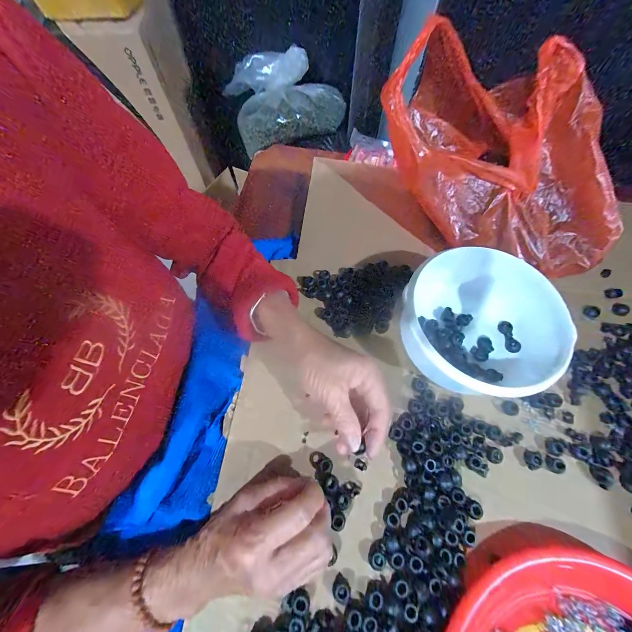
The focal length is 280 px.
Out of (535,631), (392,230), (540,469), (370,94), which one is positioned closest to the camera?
(535,631)

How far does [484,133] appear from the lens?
37.7 cm

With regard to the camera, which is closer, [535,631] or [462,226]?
[535,631]

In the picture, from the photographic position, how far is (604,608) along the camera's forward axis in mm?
238

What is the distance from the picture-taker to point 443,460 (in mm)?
284

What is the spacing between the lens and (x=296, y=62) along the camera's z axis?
73.5 cm

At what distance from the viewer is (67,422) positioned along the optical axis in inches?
7.49

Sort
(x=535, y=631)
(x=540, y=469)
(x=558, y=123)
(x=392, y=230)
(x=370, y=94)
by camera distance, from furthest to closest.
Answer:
(x=370, y=94)
(x=392, y=230)
(x=558, y=123)
(x=540, y=469)
(x=535, y=631)

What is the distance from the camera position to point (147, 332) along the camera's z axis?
0.818 feet

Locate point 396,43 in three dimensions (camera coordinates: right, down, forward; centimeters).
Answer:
(16.5, -56.0, 56.8)

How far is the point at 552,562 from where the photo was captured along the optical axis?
0.25 m

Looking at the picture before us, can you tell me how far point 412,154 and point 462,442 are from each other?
339 millimetres

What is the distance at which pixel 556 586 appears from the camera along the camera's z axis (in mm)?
245

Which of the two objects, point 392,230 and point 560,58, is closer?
point 560,58

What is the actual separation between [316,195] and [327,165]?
0.211ft

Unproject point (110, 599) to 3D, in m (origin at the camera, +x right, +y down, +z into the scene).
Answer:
(-0.153, 0.212, 0.217)

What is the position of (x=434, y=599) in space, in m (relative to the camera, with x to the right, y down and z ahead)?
(0.101, 0.241, 0.242)

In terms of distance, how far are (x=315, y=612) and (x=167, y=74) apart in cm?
118.9

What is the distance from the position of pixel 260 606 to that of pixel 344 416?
0.17 meters

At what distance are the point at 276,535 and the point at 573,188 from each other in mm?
496

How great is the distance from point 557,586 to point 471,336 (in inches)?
9.18

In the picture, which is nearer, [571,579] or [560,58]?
[571,579]

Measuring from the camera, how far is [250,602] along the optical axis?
0.24 metres
